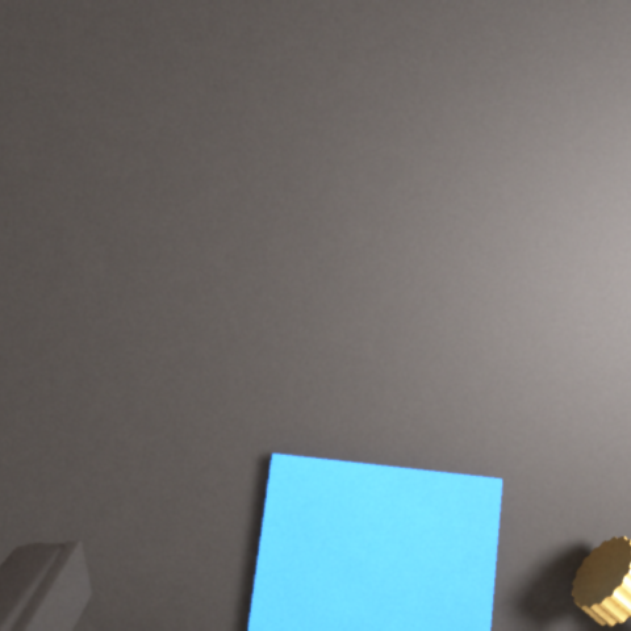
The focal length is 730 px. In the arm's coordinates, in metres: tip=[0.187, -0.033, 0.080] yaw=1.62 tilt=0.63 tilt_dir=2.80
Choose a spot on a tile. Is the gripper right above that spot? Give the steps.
Tile: pixel (373, 548)
Where the gripper would land if it went straight down: (318, 513)
Error right in the picture ≈ 0.013 m
Error up in the picture ≈ -0.008 m
Picture right, in the arm's axes = (cos(yaw), sin(yaw)) = (cos(1.62), sin(1.62)) = (-0.049, 0.999)
Picture up, in the arm's axes = (-sin(yaw), cos(yaw)) = (-0.999, -0.049)
Move = error right × picture right + error up × picture up = 0.013 × (-0.049, 0.999) + (-0.008) × (-0.999, -0.049) = (0.007, 0.013) m
New position = tip + move = (0.187, -0.033) + (0.007, 0.013) = (0.194, -0.020) m
Length of the move = √(0.007² + 0.013²) = 0.015 m
Lined up (within 0.02 m)? 0.015 < 0.02, so yes
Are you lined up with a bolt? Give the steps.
Bolt: pixel (623, 588)
Where the gripper would land if it went straight down: (318, 513)
Error right in the picture ≈ 0.063 m
Error up in the picture ≈ -0.014 m
Picture right, in the arm's axes = (cos(yaw), sin(yaw)) = (cos(1.62), sin(1.62)) = (-0.049, 0.999)
Picture up, in the arm's axes = (-sin(yaw), cos(yaw)) = (-0.999, -0.049)
Move = error right × picture right + error up × picture up = 0.063 × (-0.049, 0.999) + (-0.014) × (-0.999, -0.049) = (0.011, 0.064) m
New position = tip + move = (0.187, -0.033) + (0.011, 0.064) = (0.198, 0.031) m
Length of the move = √(0.011² + 0.064²) = 0.065 m
Lined up (within 0.02 m)? 0.065 ≥ 0.02, so no
